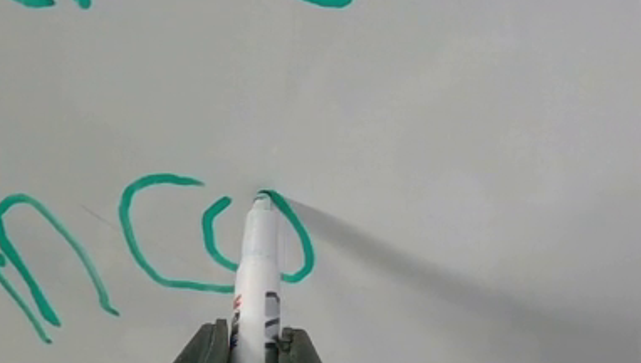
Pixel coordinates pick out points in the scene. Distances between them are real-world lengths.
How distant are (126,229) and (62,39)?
57 millimetres

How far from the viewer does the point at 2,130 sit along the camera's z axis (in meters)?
0.189

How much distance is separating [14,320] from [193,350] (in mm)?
133

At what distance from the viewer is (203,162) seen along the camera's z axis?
0.189 metres

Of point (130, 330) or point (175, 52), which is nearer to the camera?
point (175, 52)

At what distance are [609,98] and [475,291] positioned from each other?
65 millimetres

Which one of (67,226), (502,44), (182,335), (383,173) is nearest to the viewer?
(502,44)

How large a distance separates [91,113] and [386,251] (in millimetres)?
85

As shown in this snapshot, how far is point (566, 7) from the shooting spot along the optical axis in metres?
0.156

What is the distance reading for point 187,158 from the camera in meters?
0.188

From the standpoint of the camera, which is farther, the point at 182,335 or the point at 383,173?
the point at 182,335

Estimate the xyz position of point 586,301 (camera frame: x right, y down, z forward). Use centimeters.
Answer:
(7.2, 3.3, 20.1)

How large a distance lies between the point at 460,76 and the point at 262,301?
6.8 cm

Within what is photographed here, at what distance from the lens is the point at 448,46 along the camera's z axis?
0.536 ft

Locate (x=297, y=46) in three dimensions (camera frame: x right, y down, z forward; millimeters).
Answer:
(-5, -30, 167)

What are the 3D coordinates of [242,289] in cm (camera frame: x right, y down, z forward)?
(-1.6, 2.2, 14.6)

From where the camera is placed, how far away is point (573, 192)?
0.594 ft

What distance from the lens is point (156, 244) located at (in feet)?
0.678

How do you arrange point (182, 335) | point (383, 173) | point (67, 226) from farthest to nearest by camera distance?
1. point (182, 335)
2. point (67, 226)
3. point (383, 173)

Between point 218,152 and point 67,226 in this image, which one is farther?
point 67,226

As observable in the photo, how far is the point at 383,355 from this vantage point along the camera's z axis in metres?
0.222

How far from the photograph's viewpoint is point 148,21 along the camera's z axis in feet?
0.548

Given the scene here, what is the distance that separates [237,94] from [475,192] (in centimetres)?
6.4
